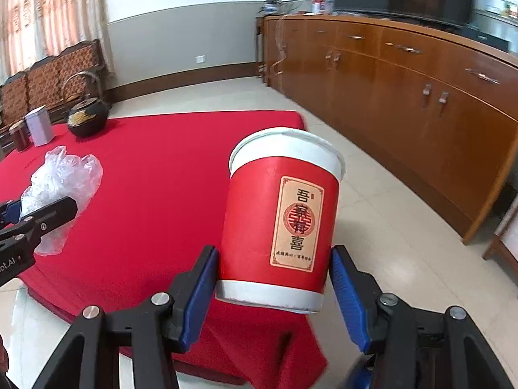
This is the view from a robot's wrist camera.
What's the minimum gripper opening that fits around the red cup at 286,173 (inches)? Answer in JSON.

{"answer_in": 2.0}

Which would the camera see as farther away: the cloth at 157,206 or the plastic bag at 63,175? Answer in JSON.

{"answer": "cloth"}

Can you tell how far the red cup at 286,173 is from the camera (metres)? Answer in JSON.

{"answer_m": 0.107}

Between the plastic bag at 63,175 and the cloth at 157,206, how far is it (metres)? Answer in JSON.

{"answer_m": 0.189}

